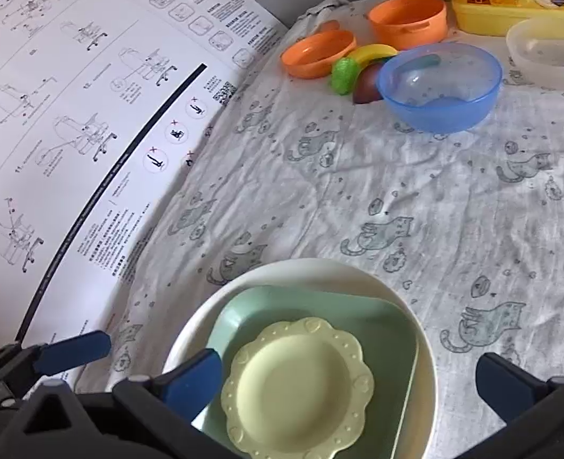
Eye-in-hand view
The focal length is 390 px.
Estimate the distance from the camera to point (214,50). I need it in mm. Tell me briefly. Close to 558 mm.
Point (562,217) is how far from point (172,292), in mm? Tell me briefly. Best guess: 320 mm.
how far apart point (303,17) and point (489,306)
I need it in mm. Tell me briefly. 549 mm
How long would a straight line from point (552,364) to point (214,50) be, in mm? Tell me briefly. Approximately 581 mm.
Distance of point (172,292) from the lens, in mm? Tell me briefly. Depth: 341 mm.
